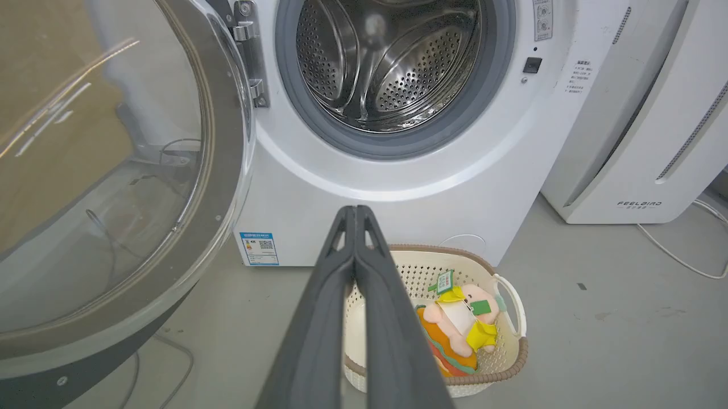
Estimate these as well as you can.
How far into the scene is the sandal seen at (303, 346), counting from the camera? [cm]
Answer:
No sandal in view, so I can't say.
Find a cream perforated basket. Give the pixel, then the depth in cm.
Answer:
(505, 346), 43.1 cm
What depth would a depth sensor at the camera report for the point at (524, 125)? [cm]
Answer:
44.7 cm
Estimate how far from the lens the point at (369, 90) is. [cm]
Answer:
78.9 cm
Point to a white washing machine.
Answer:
(398, 188)
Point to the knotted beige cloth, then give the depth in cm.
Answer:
This photo doesn't show any knotted beige cloth.
